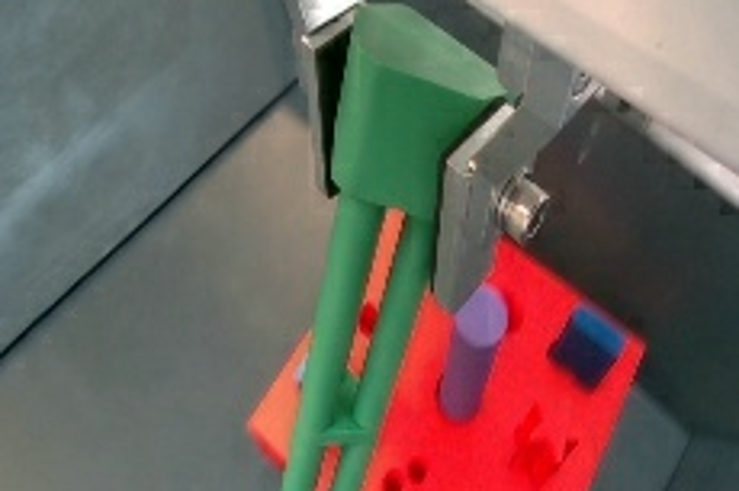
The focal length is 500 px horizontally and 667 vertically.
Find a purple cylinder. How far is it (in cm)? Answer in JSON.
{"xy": [480, 325], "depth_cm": 30.5}
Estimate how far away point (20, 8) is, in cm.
45.3
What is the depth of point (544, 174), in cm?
43.5
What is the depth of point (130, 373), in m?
0.458
